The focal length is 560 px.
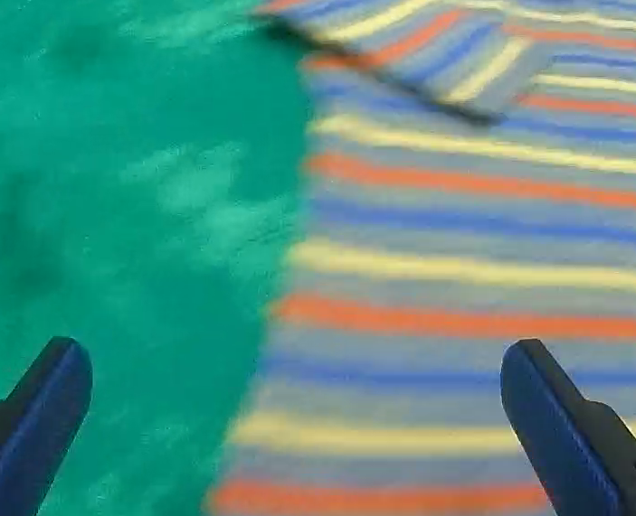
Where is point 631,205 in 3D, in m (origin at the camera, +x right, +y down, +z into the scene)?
(0.166, -0.023, 0.261)

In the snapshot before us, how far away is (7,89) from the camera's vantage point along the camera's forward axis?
0.302 meters

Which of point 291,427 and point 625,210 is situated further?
point 625,210

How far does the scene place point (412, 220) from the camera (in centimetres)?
25.1

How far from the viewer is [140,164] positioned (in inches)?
10.66

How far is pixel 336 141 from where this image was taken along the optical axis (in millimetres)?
275

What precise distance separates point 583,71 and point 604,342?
0.192 metres

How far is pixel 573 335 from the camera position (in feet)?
0.723

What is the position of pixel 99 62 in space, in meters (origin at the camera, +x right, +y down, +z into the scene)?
(-0.136, -0.119, 0.314)

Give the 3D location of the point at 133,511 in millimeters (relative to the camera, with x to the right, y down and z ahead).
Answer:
(-68, 98, 188)

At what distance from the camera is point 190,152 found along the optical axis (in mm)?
276

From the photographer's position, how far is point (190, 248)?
0.247 m

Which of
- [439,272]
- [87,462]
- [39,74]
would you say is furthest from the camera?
[39,74]

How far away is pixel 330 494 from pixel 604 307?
144 millimetres

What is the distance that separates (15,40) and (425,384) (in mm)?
344

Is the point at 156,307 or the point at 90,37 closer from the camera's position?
the point at 156,307

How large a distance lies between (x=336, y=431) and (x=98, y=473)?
0.306 feet

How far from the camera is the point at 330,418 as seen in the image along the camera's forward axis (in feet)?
0.668

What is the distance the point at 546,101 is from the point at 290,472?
0.247 m

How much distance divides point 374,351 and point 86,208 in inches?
6.01

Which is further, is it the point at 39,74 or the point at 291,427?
the point at 39,74

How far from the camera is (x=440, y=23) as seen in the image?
0.333 metres

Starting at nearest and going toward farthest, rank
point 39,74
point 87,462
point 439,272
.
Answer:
point 87,462, point 439,272, point 39,74
